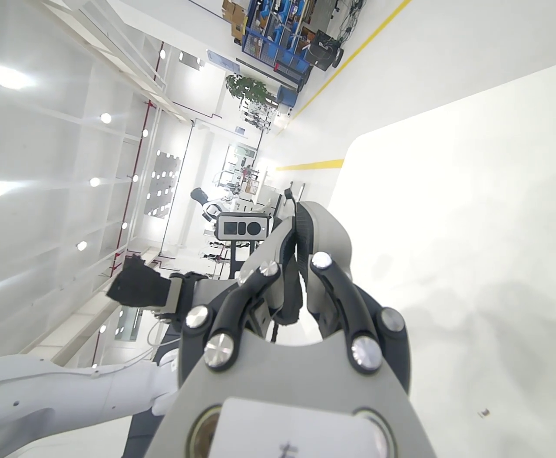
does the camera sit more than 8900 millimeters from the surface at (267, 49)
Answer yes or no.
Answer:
no
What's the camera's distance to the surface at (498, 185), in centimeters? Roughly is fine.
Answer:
24 centimeters
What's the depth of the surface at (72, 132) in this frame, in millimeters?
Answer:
4000 millimeters
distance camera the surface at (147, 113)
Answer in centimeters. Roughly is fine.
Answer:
626 centimeters
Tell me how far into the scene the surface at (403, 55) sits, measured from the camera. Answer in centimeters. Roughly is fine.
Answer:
160 centimeters
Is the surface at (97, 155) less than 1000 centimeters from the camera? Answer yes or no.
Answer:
yes
